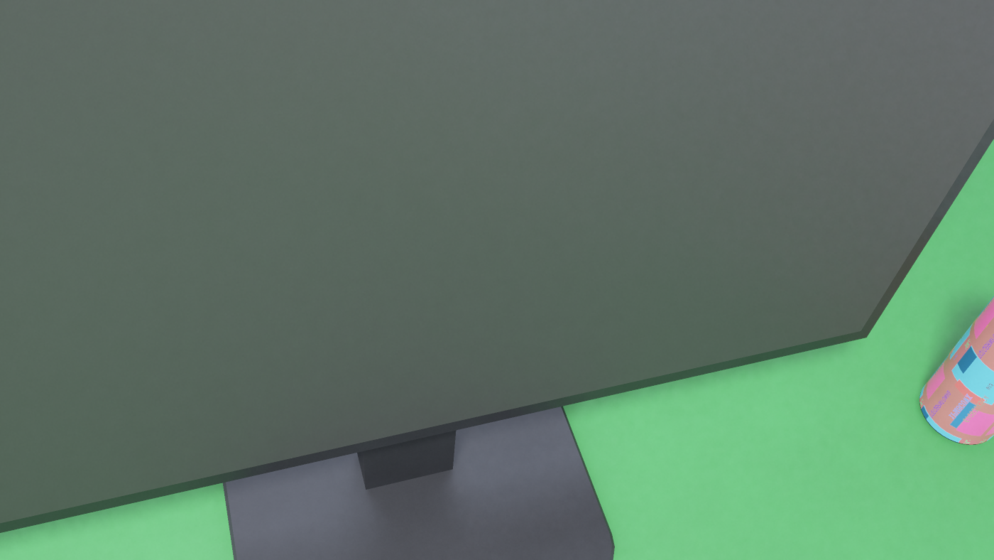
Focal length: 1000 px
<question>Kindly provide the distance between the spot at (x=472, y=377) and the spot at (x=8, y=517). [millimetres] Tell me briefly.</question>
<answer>~241 mm</answer>
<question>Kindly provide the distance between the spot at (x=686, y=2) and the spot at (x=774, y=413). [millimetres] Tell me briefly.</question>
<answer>~387 mm</answer>
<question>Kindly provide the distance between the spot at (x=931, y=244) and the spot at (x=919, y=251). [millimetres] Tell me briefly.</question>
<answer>~249 mm</answer>
